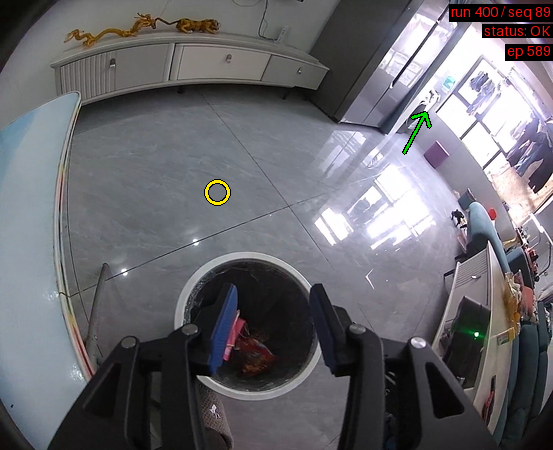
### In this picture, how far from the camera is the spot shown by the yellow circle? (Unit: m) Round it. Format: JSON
{"result_m": 0.75}

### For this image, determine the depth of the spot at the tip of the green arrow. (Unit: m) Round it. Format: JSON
{"result_m": 2.42}

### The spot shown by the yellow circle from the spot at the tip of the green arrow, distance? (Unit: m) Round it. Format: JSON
{"result_m": 3.69}

